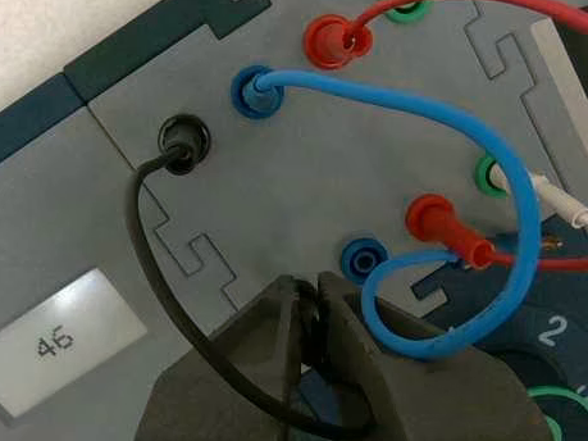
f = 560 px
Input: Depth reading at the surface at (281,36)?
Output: approx. 14.1 cm
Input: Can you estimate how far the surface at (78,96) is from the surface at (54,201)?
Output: approx. 2.9 cm
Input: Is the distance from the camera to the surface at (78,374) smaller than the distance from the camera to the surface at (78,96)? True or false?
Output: false
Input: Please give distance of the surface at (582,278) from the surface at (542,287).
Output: approx. 1.3 cm
